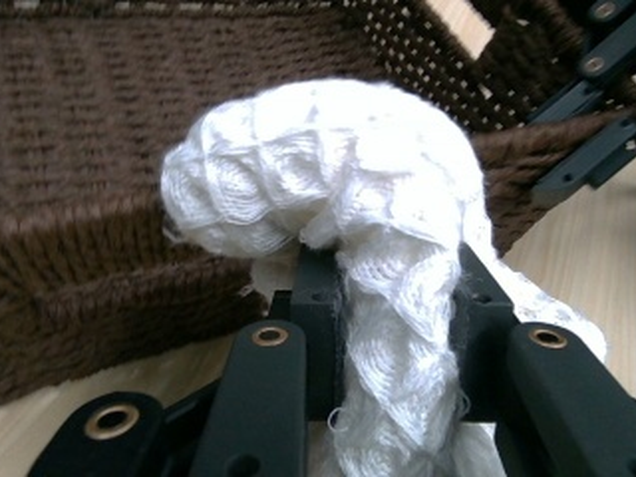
Operator: What's the camera depth reading for pixel (207,408)? Round it. Tell me briefly.
Robot: Around 3 inches.
Operator: Please tell me whether the basket wall at (50,227) or the white cloth at (390,328) is farther from the camera. Tell me briefly.
Robot: The basket wall lies farther out.
Operator: Identify the one closer to the camera: pixel (629,215) or pixel (585,307). Tell me briefly.
Robot: Pixel (585,307) is in front.
Operator: Which is more close to camera, pixel (48,249) or pixel (48,346)? Tell me briefly.
Robot: Closer: pixel (48,249)
Operator: Tell me the distance between the white cloth at (390,328) and pixel (629,215). Round it. Tell me briefly.
Robot: My estimate is 12 inches.
Operator: Work out how far pixel (497,116) is from the basket wall at (50,227). Round it. Tell me briefly.
Robot: It's about 10 inches.
Operator: In three-dimensional space, how far apart are pixel (336,110) and pixel (207,408)? Round it. Tell me briefly.
Robot: The distance is about 2 inches.
